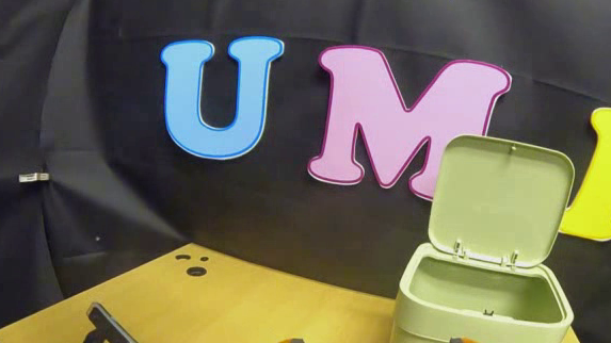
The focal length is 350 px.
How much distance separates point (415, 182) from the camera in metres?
0.614

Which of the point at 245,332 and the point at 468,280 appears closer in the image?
the point at 468,280

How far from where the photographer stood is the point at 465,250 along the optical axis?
446 millimetres

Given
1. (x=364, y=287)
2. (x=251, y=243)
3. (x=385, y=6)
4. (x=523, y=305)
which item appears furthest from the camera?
(x=251, y=243)

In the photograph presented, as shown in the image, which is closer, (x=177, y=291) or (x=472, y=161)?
(x=472, y=161)

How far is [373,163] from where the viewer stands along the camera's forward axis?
0.637 m

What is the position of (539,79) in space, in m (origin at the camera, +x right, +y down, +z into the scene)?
(0.392, -0.196, 0.473)

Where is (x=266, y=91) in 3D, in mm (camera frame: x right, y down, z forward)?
(-85, -184, 676)

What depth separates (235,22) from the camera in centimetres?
67.2

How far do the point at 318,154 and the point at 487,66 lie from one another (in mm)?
375

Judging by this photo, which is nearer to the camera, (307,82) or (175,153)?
(307,82)

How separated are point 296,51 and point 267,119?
16.9cm

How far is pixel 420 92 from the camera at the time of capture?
0.566m

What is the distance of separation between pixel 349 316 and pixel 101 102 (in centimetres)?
89.3

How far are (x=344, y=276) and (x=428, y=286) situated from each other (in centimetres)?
33.3

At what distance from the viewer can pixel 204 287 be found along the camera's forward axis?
0.759 m

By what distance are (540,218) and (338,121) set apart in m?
0.405

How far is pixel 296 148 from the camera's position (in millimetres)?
695

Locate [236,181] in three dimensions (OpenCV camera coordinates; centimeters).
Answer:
(-16.3, 2.5, 78.8)

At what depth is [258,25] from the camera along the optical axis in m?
0.654

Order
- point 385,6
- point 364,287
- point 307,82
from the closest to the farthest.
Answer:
point 385,6 → point 307,82 → point 364,287

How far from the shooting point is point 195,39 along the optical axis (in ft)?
2.285

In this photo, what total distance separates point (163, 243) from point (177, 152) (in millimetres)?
335
